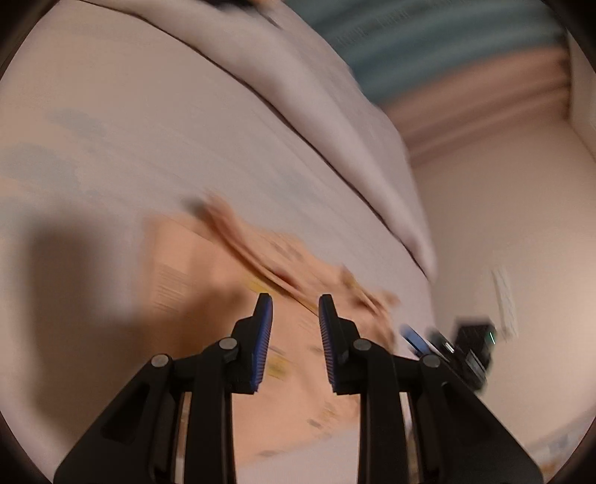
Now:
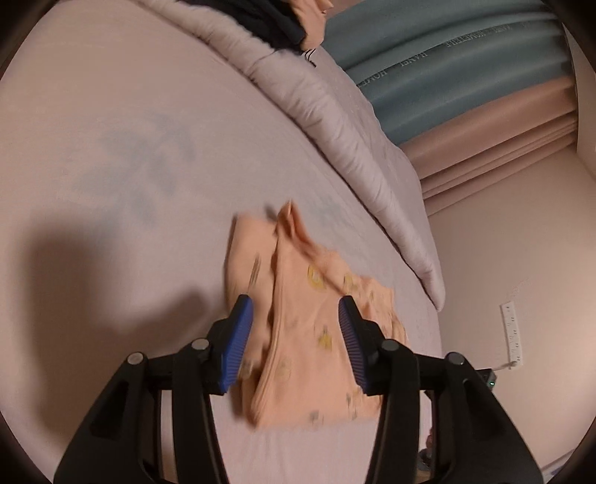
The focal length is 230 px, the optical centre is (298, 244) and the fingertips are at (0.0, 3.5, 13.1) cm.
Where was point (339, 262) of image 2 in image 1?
[302, 254]
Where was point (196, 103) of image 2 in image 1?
[116, 87]
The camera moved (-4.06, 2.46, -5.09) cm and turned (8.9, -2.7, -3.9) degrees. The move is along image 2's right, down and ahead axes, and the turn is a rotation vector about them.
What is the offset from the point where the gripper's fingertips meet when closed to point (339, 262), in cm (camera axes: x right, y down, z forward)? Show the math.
Same point in image 1: (302, 254)
Lens distortion: small
Without the rotation = (302, 254) rotated by (-8.9, 2.7, 3.9) degrees = (311, 291)
Disparity in y = 291 - 262 = 29 px
Pixels from centre = 291 - 244 = 47 px
Depth = (focal length * move down - pixels from centre * move ahead) / disparity = (230 * 2.46 - 47 * (-5.09)) / 29 = (565.8 - (-239.23)) / 29 = 805.03 / 29 = 27.8 cm
Right of the camera = (x - centre x) * depth / focal length = (339 - 298) * 27.8 / 230 = 5.0 cm
Down from the camera = (y - centre y) * depth / focal length = (262 - 244) * 27.8 / 230 = 2.2 cm
From the fingertips = (right, down, depth) - fingertips = (5.0, 2.2, 27.8) - (0.0, 3.5, 13.1) = (5.0, -1.3, 14.7) cm
Between the fingers? no
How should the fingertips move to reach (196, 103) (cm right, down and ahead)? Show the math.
Same point in image 1: (116, 87)
Lens distortion: too large to triangulate
Estimated depth ≈ 20.9 cm
Right of the camera ≈ -11.9 cm
Down from the camera ≈ -16.3 cm
From the fingertips = (right, down, depth) - fingertips = (-11.9, -16.3, 20.9) - (0.0, 3.5, 13.1) = (-11.9, -19.8, 7.8) cm
Between the fingers? no
